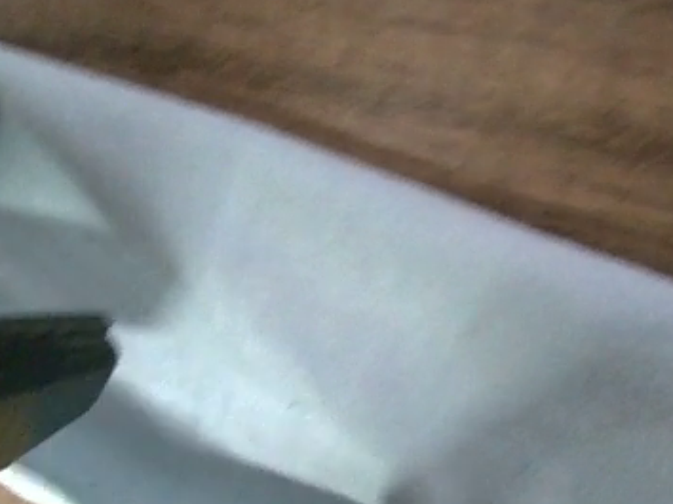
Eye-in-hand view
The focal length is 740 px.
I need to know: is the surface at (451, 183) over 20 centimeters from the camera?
No

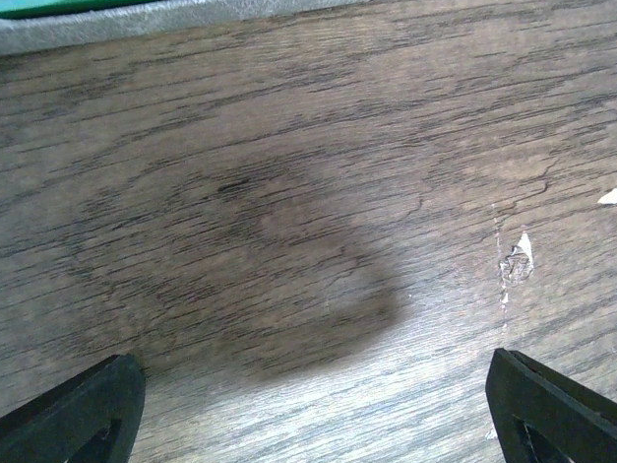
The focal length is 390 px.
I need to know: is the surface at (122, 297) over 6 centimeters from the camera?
Yes

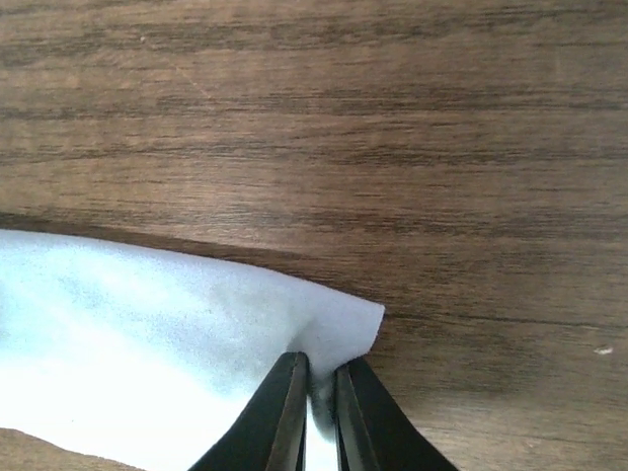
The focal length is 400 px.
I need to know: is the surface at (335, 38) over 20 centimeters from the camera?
No

